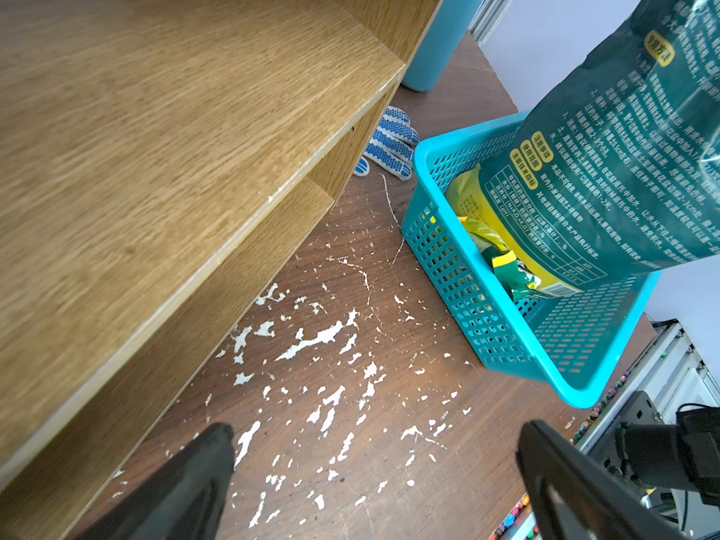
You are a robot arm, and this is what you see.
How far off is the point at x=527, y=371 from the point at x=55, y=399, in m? 0.315 m
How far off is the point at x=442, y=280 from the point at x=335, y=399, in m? 0.162 m
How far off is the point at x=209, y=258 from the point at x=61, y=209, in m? 0.043 m
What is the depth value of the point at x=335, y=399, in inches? 10.8 in
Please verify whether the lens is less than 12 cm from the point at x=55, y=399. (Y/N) Y
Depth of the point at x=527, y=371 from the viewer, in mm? 281 mm
